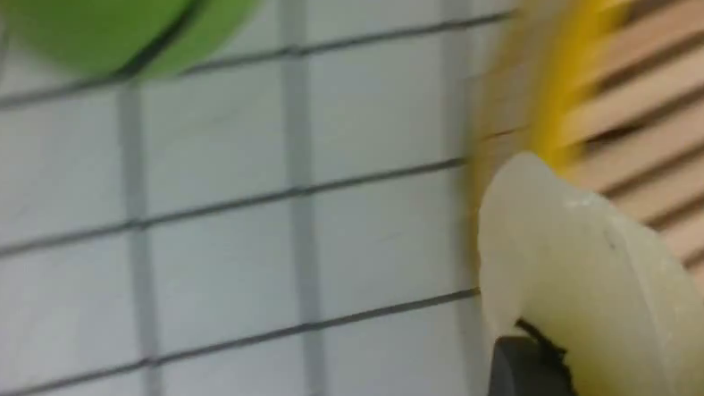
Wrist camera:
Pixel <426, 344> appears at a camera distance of 10 in.
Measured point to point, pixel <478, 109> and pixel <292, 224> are 3 in apart.
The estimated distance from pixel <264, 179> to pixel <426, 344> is 3 in.
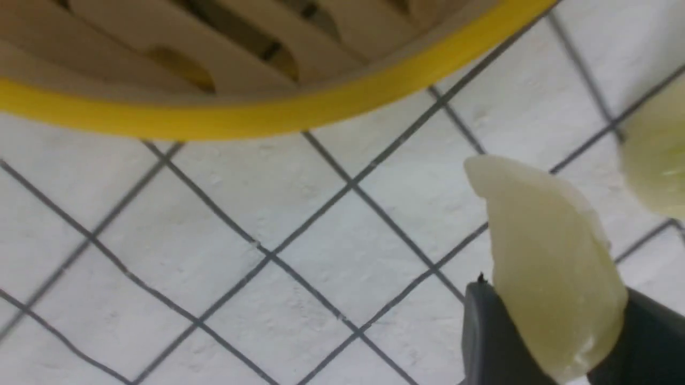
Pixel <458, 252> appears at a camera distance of 8 in.
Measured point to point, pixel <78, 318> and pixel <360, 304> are 4 in apart.
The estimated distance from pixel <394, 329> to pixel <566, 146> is 4 in.
